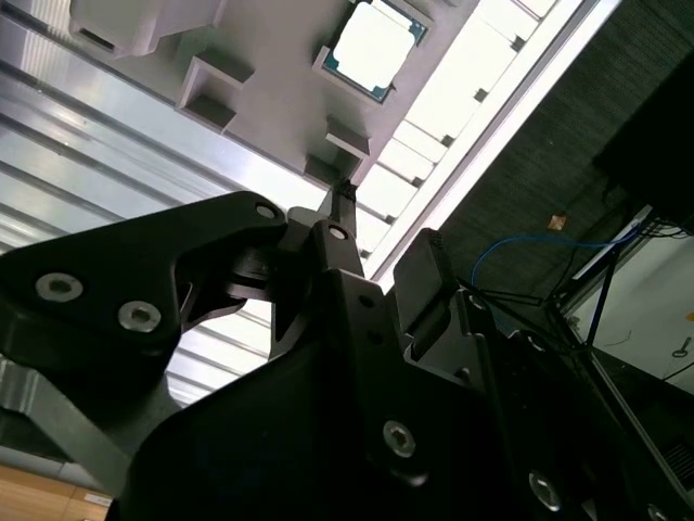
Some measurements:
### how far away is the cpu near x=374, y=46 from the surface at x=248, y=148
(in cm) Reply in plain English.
They're about 11.9 cm apart.

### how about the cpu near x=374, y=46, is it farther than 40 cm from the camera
no

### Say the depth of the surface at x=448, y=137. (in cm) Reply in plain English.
Estimated at 33.1 cm.

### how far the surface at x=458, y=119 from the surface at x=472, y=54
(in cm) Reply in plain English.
About 4.6 cm apart.

